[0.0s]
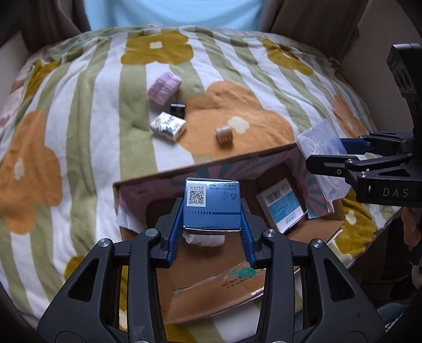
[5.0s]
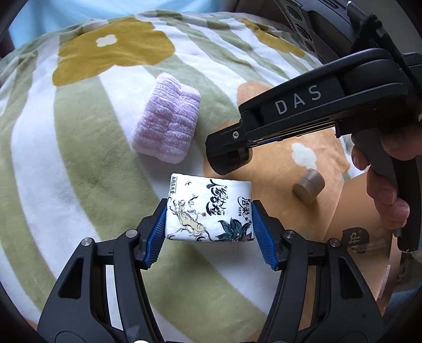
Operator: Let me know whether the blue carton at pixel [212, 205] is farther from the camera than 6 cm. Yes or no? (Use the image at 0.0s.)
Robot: yes
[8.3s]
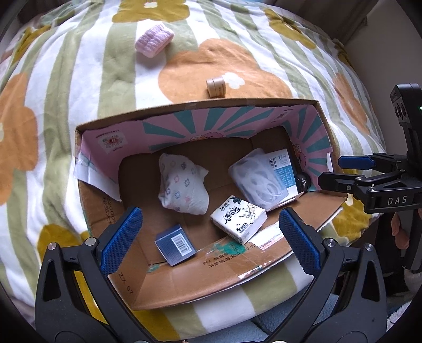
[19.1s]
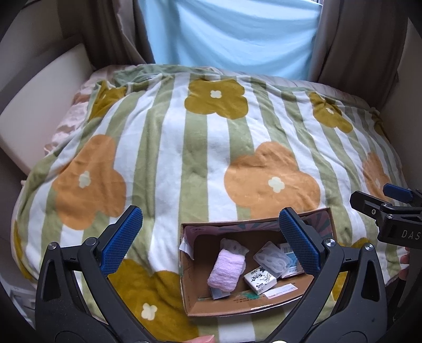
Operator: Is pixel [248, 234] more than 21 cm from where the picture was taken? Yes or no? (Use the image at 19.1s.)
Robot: yes
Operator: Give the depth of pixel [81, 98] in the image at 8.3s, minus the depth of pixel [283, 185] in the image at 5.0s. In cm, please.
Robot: 3.0 cm
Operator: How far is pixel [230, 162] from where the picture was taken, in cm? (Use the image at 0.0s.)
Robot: 21.3 cm
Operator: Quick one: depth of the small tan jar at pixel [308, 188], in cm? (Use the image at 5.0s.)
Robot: 15.8 cm
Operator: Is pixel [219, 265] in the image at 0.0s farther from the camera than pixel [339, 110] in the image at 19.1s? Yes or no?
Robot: no
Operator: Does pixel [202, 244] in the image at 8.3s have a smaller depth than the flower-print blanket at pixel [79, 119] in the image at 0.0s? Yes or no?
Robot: yes
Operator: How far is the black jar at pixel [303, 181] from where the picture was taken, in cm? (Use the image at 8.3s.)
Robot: 26.4 cm
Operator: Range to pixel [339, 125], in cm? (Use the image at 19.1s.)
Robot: 39.1 cm
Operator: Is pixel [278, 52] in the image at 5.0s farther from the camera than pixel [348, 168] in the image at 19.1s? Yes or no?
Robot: yes
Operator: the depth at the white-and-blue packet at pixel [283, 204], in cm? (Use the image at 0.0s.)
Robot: 29.2 cm
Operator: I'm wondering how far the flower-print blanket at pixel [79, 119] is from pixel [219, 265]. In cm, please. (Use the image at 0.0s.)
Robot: 44.2 cm
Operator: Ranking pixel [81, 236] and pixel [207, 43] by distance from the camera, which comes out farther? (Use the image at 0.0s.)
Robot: pixel [207, 43]
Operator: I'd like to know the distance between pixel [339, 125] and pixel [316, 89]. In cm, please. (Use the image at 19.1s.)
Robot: 20.1 cm
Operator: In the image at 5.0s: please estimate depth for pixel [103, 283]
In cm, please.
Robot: 5.5 cm
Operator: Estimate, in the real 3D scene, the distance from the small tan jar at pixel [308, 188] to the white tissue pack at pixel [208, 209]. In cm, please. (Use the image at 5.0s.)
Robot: 12.6 cm
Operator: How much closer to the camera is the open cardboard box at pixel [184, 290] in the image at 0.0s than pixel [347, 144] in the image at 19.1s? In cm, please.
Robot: 12.6 cm
